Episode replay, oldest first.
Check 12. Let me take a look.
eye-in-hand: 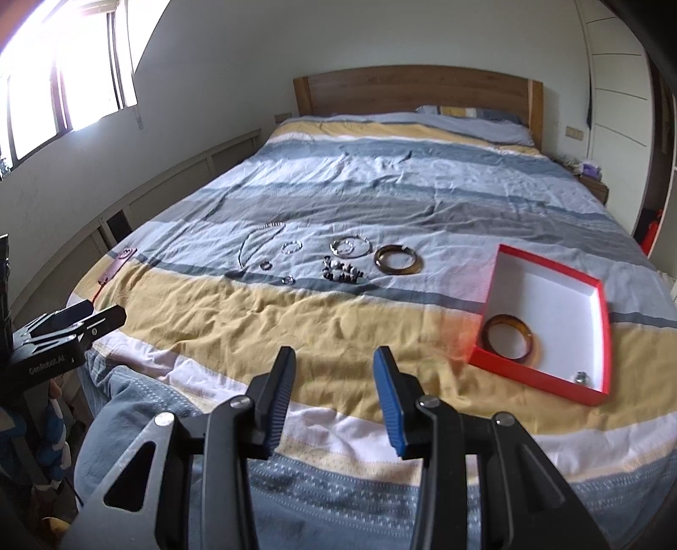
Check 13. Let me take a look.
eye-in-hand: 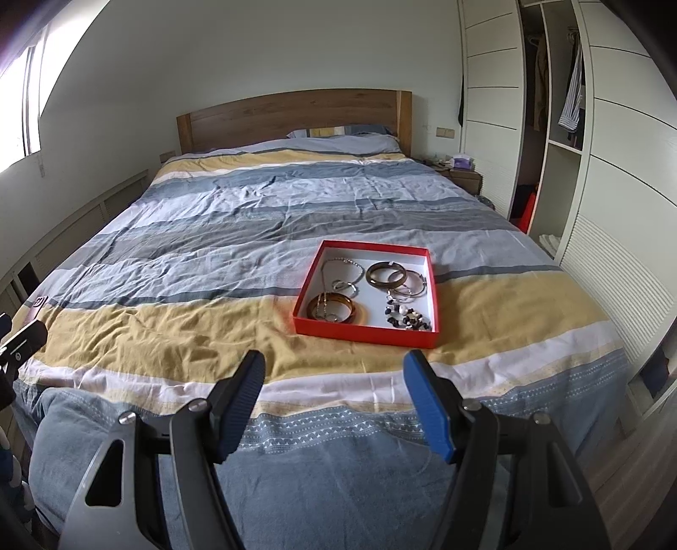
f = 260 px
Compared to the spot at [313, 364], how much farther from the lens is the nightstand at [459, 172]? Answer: Approximately 1317 mm
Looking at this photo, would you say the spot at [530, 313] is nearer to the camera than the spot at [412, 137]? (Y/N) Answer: Y
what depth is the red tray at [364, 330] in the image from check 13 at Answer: Approximately 343 mm
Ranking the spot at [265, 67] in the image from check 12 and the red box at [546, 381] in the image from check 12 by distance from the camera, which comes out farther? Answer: The spot at [265, 67] in the image from check 12
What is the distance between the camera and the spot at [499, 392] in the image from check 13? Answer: Approximately 259 mm
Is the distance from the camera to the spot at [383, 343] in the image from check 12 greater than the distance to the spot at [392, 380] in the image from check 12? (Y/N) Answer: Y
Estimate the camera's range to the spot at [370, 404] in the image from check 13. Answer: Approximately 269 mm
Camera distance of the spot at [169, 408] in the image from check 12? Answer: Approximately 226 mm
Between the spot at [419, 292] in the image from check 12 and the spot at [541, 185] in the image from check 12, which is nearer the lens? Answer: The spot at [419, 292] in the image from check 12
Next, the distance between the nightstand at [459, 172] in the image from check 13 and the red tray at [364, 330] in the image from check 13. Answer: Approximately 1813 mm
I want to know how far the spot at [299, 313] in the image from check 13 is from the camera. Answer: Approximately 383 mm
